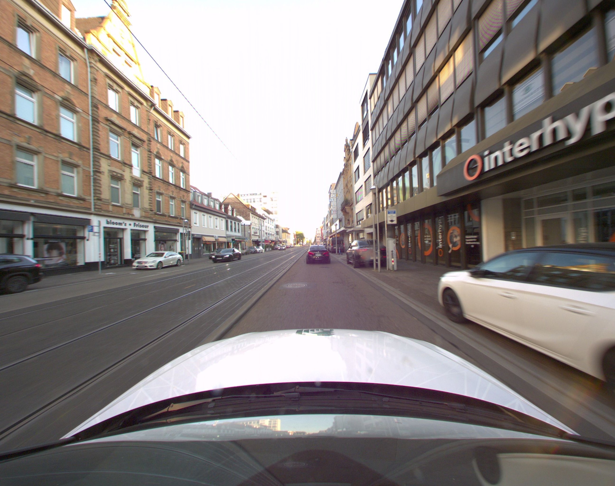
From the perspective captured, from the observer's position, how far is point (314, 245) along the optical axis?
18.8 meters

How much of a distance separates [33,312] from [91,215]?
1521cm

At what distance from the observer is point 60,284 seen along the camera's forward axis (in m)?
11.7

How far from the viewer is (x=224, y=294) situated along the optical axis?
6974mm

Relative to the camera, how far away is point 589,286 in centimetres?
221

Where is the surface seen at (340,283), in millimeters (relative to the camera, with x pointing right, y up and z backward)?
(1105, -1605, -8896)

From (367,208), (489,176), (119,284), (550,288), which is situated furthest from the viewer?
(367,208)

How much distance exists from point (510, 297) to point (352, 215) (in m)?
37.2

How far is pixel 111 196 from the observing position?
61.5ft

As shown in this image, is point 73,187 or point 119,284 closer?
point 119,284

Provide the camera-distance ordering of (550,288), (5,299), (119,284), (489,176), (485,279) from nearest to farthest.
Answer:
(550,288) < (485,279) < (489,176) < (5,299) < (119,284)

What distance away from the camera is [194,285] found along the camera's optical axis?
8886 millimetres

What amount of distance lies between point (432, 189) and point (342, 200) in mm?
40770

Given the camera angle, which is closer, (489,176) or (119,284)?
(489,176)

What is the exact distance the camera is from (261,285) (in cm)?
844

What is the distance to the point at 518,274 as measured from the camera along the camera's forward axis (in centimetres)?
309

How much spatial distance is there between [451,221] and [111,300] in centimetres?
1526

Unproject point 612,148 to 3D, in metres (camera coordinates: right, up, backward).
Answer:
(5.22, 1.60, -4.00)

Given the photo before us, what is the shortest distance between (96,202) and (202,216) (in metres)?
17.4

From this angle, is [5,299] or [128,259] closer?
[5,299]

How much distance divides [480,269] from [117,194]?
25159 millimetres

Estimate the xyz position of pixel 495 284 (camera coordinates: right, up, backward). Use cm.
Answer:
(264, -60, -331)

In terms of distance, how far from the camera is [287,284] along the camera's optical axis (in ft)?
29.5
